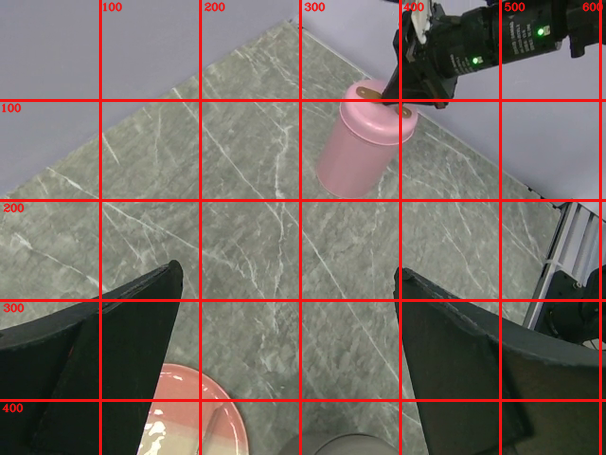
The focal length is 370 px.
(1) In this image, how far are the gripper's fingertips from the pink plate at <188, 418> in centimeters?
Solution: 35.5
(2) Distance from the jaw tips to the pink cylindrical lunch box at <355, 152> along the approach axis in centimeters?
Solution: 34.3
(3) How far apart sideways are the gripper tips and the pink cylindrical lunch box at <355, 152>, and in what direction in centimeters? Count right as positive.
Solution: +7.8
